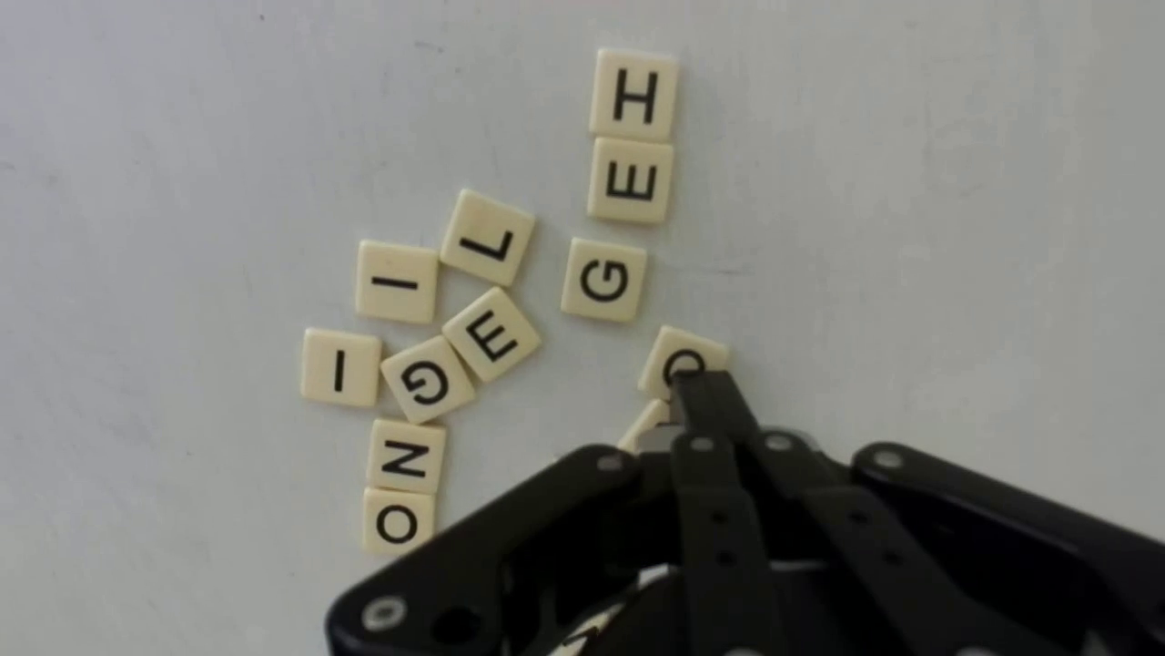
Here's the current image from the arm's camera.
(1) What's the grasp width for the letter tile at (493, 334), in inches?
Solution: 0.8 in.
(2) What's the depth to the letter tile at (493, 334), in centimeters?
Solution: 16.8 cm.
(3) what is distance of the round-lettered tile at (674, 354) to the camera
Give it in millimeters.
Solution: 176 mm.
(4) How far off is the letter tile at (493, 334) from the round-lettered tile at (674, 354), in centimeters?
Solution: 4.8 cm.
